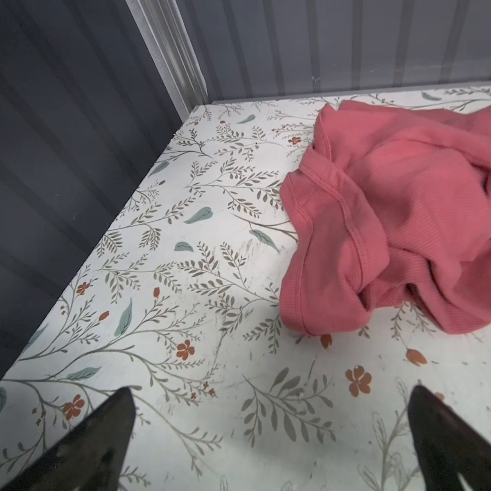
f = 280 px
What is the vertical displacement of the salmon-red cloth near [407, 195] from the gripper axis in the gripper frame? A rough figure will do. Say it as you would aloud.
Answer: four centimetres up
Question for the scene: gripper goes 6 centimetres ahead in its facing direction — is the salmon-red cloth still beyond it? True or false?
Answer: true
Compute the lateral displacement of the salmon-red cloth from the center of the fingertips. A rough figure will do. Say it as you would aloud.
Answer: eight centimetres right
